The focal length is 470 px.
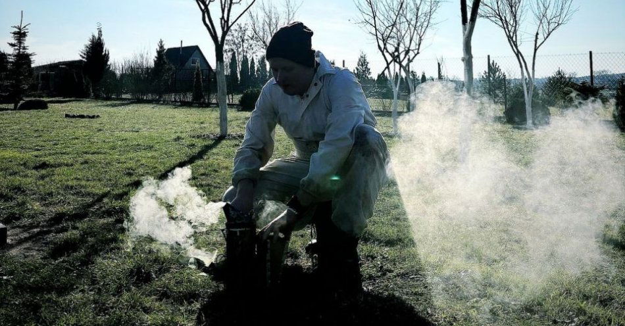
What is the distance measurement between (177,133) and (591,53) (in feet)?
39.6

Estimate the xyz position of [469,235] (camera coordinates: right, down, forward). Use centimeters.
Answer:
(116, 54, 346)

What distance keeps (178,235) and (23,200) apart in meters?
1.99

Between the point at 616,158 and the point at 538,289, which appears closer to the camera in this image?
the point at 538,289

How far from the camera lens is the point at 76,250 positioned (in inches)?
119

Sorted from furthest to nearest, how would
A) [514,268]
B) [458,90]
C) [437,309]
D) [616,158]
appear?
[458,90], [616,158], [514,268], [437,309]

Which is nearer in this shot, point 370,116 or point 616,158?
point 370,116

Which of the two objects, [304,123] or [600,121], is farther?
[600,121]

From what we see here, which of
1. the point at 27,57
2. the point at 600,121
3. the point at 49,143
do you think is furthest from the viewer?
the point at 27,57

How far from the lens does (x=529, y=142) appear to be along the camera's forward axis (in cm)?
889

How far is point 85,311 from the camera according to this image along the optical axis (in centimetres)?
223

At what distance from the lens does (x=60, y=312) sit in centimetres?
221

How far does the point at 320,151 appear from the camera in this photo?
224cm

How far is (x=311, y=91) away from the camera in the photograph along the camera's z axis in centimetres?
249

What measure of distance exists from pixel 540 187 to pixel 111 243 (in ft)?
13.9

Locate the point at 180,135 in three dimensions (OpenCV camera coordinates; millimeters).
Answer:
(-2748, -583, 9766)

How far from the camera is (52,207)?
4125 mm

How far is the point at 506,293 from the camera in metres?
2.42

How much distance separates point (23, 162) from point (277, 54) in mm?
5507

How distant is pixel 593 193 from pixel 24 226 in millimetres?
5139

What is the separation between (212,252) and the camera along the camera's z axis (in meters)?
3.03

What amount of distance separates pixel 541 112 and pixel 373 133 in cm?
1294

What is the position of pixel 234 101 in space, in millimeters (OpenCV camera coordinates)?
(-4137, -3264, 24875)
